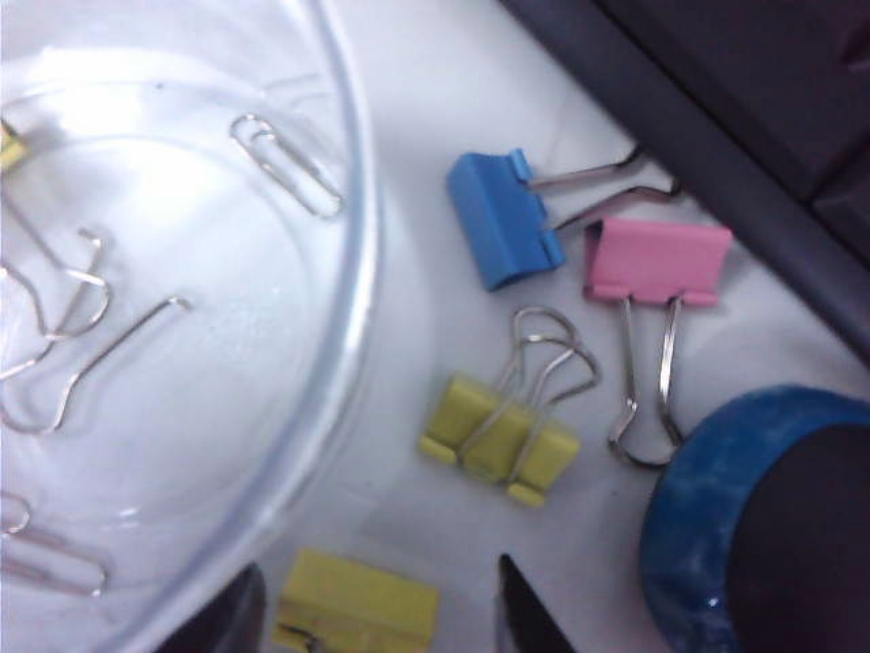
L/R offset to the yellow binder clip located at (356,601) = 0.5 cm left
